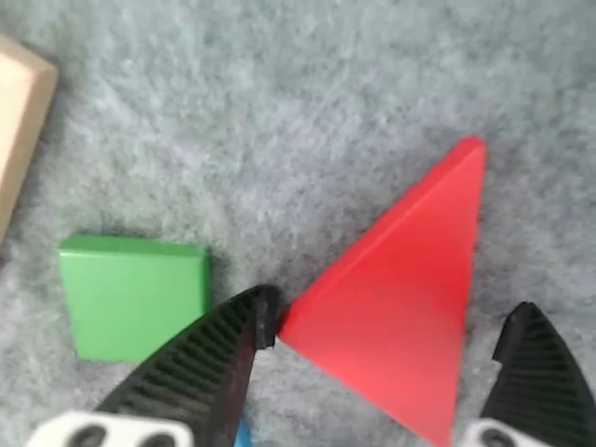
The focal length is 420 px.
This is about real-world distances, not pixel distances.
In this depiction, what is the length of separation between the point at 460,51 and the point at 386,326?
0.226 feet

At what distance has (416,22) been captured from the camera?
0.085 meters

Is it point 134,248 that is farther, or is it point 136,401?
point 134,248

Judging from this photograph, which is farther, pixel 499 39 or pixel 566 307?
pixel 566 307

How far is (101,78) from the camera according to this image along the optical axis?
9.1 cm

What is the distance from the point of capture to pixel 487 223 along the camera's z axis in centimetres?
10.3

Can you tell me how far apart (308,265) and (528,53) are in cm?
6.9

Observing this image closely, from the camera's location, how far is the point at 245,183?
101 mm

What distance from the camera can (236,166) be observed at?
99mm

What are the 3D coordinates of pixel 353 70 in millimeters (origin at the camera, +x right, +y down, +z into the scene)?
(10, -32, 89)

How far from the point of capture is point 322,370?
12.7 cm

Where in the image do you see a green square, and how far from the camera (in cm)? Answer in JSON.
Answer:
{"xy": [136, 292], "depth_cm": 10.7}

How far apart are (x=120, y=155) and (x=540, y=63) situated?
94 millimetres

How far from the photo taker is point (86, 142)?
0.320ft

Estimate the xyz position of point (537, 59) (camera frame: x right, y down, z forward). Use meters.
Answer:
(0.047, -0.034, 0.087)

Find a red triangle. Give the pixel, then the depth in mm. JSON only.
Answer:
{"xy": [401, 299], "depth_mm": 109}

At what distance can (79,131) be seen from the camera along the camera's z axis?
9.7 centimetres

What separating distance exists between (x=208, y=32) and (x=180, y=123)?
2.0 centimetres
